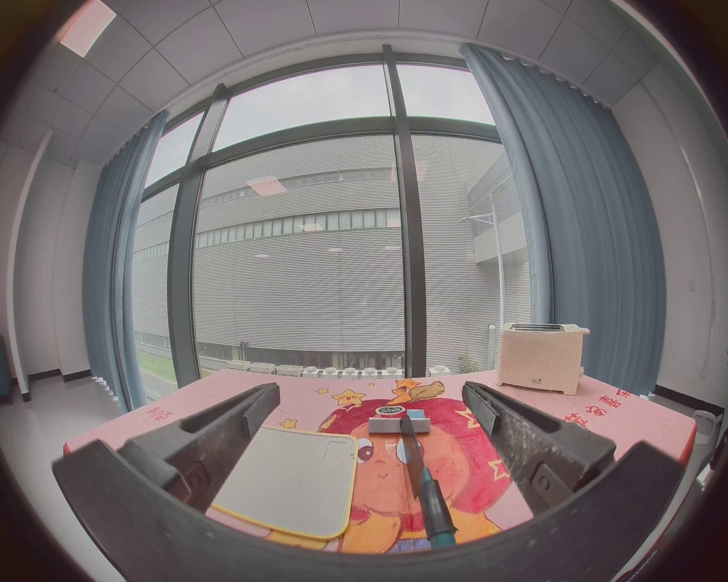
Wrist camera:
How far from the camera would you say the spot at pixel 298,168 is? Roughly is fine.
1.00 m
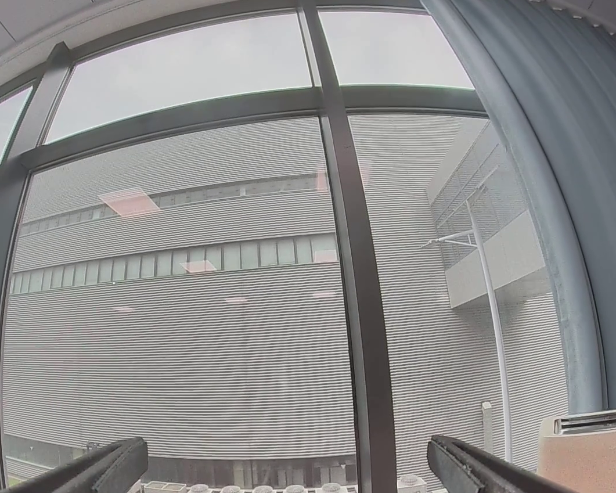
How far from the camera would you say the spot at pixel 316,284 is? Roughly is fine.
0.86 m
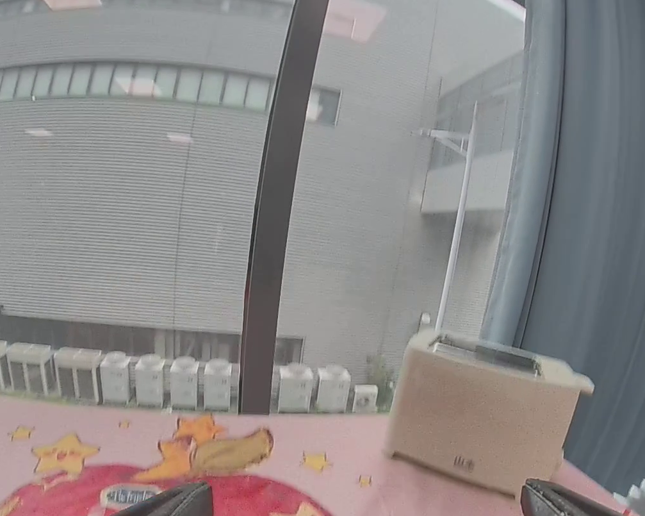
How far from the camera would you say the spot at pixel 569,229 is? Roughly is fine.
0.70 m
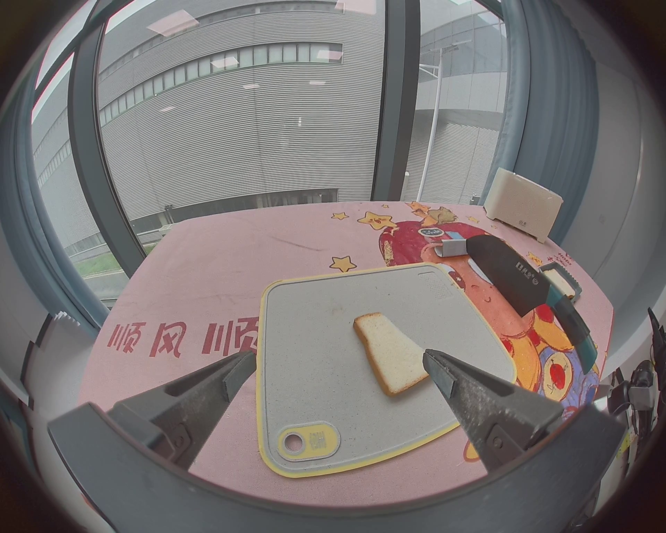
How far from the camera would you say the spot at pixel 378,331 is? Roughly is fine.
0.17 m
